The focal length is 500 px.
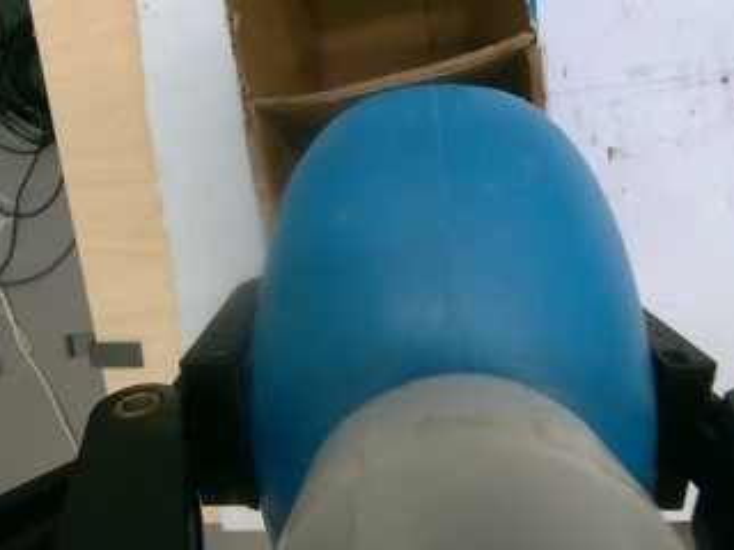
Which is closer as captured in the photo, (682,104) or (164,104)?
(682,104)

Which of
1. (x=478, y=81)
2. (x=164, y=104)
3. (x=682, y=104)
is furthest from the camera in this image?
(x=164, y=104)

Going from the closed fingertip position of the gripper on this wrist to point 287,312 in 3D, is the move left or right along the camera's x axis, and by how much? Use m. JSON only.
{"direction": "left", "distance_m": 0.023}

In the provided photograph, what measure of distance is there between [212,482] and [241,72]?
0.135m

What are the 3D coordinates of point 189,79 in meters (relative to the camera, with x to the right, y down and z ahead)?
(-0.122, -0.135, 0.342)

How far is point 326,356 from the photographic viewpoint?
7.1cm

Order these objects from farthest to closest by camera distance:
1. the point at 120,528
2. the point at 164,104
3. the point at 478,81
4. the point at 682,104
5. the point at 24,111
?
the point at 24,111
the point at 164,104
the point at 682,104
the point at 478,81
the point at 120,528

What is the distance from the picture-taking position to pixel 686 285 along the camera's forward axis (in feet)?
1.044

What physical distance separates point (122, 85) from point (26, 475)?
1.235 meters

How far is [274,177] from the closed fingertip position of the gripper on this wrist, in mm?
95

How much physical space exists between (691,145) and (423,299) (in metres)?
0.316

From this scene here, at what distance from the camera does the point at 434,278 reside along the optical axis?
71 mm

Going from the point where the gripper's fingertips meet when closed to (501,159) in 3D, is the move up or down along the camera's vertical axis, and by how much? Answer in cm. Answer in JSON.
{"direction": "up", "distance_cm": 2.6}

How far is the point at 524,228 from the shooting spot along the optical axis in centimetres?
7.4

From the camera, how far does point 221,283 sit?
36.2cm

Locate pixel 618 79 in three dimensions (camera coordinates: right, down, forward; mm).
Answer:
(155, -121, 304)

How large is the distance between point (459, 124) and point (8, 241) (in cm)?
130.3

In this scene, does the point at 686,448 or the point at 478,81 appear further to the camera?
the point at 478,81

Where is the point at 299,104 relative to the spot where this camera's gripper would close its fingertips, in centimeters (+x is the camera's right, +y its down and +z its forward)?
(-3.4, -6.6, 5.8)

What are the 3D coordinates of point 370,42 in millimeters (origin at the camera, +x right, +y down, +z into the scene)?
(2, -147, 315)

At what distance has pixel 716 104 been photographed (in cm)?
29.9

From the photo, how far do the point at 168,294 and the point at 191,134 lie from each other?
0.398 feet

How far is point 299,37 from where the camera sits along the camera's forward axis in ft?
0.861

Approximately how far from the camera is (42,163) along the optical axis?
105.8cm

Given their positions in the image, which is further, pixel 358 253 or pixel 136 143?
pixel 136 143

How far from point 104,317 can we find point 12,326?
96.4 cm

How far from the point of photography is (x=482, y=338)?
68 mm
